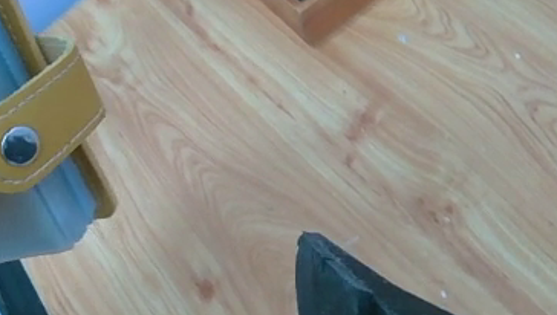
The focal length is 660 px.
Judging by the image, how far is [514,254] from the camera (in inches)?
17.32

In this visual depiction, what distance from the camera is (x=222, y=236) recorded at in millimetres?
496

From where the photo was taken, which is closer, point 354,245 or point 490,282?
point 490,282

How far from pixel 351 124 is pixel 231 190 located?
103 millimetres

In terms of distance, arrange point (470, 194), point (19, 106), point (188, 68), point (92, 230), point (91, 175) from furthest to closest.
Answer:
point (188, 68) → point (92, 230) → point (470, 194) → point (91, 175) → point (19, 106)

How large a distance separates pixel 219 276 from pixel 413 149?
0.545ft

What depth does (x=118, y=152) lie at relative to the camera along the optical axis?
55.8 centimetres

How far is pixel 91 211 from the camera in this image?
183 mm

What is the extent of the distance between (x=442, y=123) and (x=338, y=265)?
15.25 inches

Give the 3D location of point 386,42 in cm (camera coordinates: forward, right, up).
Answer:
(53.8, 8.1, 9.1)

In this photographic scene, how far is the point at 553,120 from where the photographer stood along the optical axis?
47.4 centimetres

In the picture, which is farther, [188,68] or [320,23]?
[188,68]

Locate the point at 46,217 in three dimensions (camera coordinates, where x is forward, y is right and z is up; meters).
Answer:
(0.169, -0.062, -0.016)

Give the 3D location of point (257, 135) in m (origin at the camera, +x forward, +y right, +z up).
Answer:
(0.529, -0.018, 0.018)

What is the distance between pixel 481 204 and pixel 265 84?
0.629ft

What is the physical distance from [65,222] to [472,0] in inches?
17.20

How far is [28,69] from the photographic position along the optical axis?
0.162 metres

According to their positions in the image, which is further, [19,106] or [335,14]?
[335,14]

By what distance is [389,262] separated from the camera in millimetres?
457

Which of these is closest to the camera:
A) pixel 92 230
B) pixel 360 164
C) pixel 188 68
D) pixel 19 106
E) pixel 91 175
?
pixel 19 106

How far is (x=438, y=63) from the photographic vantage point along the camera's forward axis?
51.7 cm

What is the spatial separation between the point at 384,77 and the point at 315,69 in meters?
0.055

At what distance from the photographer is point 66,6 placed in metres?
0.686
